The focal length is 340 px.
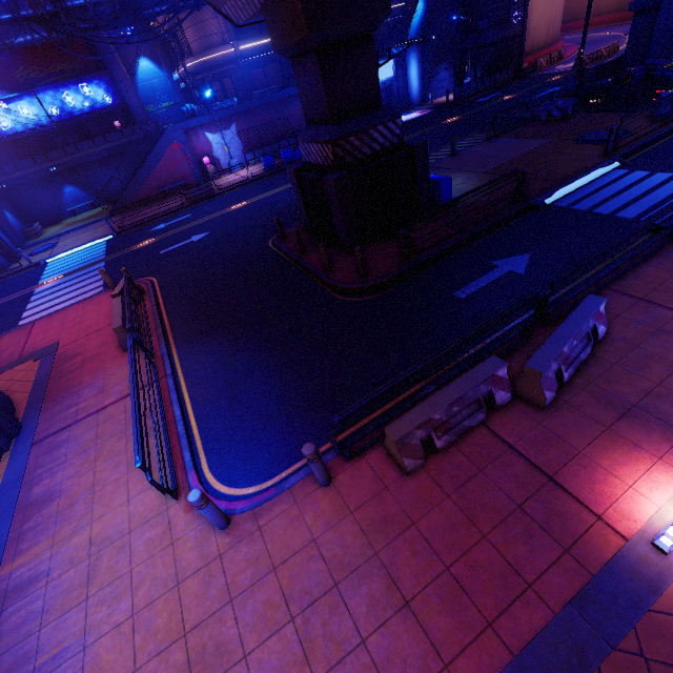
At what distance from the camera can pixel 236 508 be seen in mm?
5965

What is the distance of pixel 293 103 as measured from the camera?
103 feet

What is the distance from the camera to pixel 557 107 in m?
19.6

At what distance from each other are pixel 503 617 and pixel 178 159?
34.6 meters

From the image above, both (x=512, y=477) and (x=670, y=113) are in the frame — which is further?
(x=670, y=113)

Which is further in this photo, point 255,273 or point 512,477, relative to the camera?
point 255,273

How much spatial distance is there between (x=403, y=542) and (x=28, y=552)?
689 cm

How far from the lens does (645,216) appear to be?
10320mm

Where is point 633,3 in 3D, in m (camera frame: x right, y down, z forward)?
(20.28, -22.72, 22.97)

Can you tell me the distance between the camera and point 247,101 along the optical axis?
29281mm

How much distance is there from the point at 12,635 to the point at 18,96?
1761 inches

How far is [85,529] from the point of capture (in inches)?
250

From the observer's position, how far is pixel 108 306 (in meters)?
14.1

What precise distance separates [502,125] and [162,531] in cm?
2768

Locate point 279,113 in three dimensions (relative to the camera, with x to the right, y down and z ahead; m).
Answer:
(-5.30, -20.68, 31.14)

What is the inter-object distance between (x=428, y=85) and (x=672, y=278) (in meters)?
36.8

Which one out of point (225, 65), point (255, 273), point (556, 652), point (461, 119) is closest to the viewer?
point (556, 652)

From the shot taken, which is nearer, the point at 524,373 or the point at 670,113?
the point at 524,373

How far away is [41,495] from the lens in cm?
721

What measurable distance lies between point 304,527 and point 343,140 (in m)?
11.2

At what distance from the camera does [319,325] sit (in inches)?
390

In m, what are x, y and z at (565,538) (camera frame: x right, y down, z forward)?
(3.09, 2.73, 4.54)

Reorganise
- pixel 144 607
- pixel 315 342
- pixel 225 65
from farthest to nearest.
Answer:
pixel 225 65
pixel 315 342
pixel 144 607
